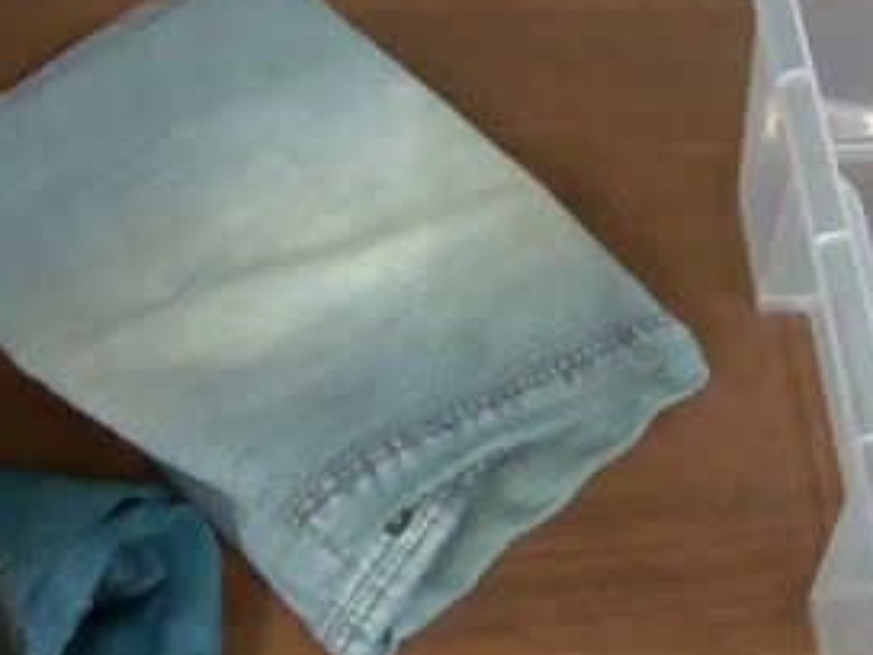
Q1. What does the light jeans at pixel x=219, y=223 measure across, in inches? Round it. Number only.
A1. 10

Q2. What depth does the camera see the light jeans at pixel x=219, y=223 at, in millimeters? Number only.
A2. 362

